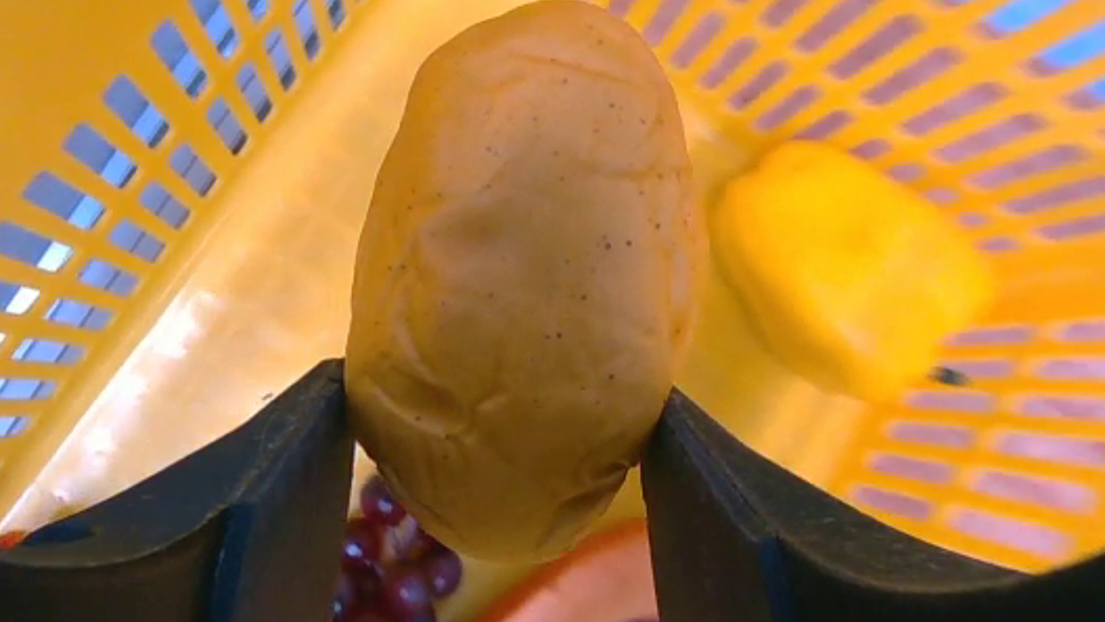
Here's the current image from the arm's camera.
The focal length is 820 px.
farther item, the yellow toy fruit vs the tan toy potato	yellow toy fruit
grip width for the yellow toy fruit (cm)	8.7
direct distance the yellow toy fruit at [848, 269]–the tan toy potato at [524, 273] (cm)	18.6
